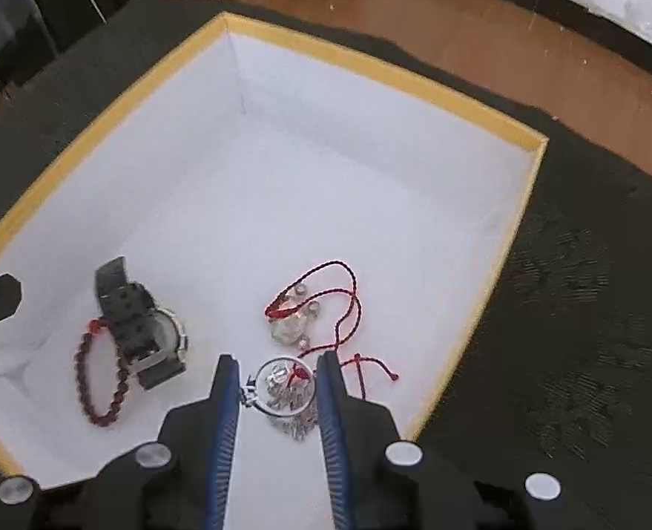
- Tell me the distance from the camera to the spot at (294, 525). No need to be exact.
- 24 cm.
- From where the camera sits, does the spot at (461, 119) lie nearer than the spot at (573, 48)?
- Yes.
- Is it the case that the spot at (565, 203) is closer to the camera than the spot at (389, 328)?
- No.
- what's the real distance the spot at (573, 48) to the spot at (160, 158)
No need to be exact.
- 137 cm.
